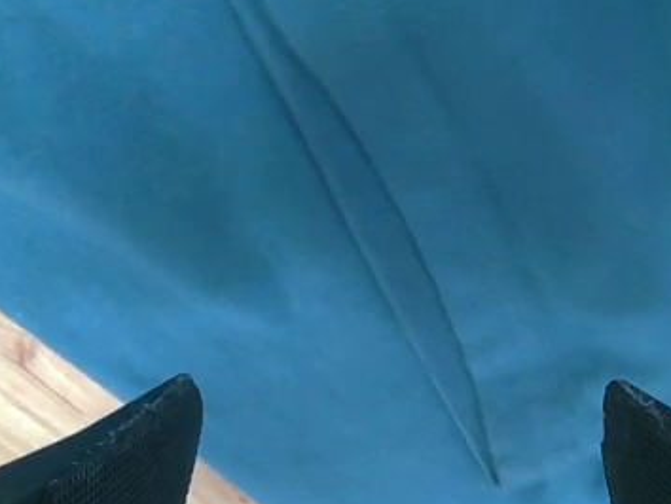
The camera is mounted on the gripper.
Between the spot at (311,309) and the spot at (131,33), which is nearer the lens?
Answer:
The spot at (131,33)
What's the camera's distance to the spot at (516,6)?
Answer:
14.1 cm
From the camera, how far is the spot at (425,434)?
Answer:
18.8 cm
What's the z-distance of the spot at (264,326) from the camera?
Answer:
17.5 cm
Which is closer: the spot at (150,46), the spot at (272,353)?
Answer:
The spot at (150,46)
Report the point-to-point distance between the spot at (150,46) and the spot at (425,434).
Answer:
11.2 cm
